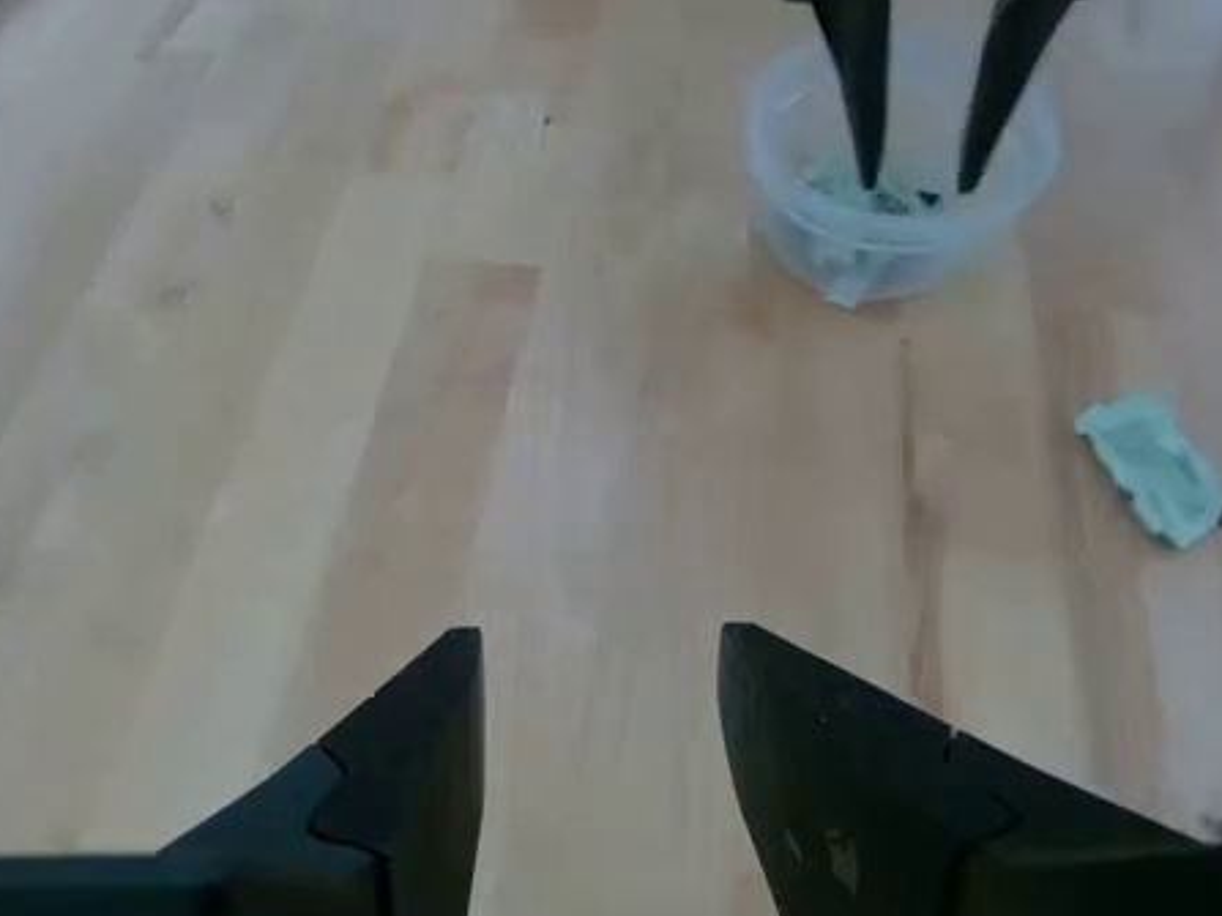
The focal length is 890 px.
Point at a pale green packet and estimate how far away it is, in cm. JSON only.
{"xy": [1165, 474], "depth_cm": 28.7}
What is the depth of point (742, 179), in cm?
37.5
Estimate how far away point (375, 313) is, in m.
0.351
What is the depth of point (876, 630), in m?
0.270
